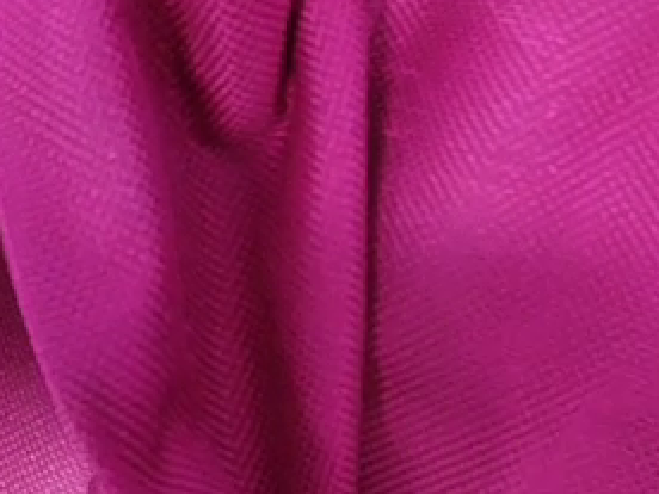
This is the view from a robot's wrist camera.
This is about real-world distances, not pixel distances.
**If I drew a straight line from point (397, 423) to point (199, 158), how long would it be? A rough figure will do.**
4 centimeters

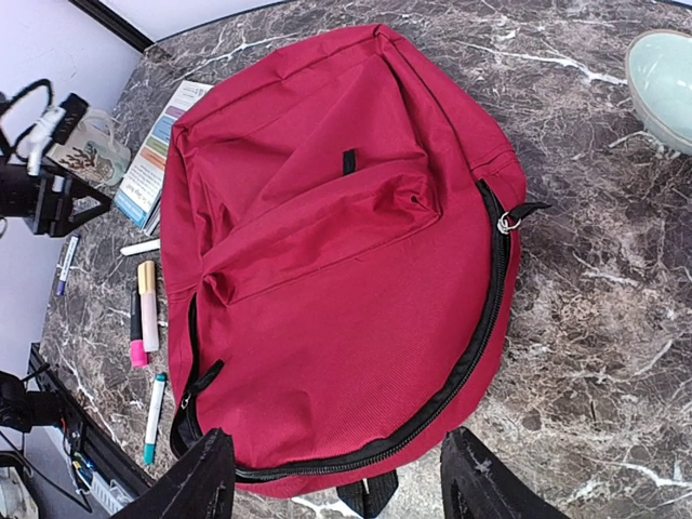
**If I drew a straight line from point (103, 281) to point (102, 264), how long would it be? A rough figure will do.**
3 centimeters

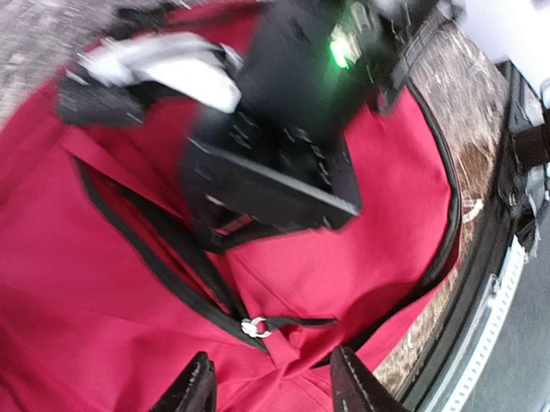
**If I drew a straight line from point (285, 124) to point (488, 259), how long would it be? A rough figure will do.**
34 centimeters

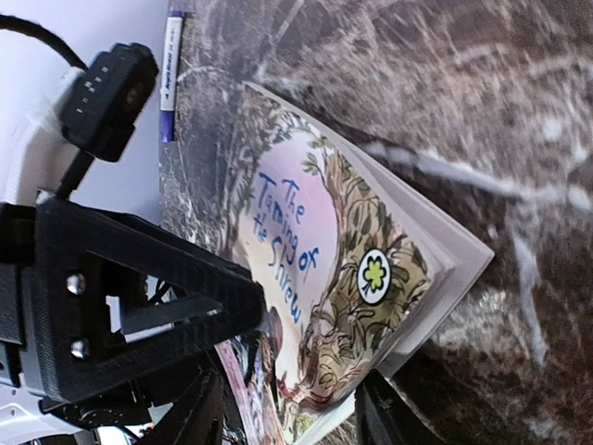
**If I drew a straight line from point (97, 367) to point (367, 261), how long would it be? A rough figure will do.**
9 centimeters

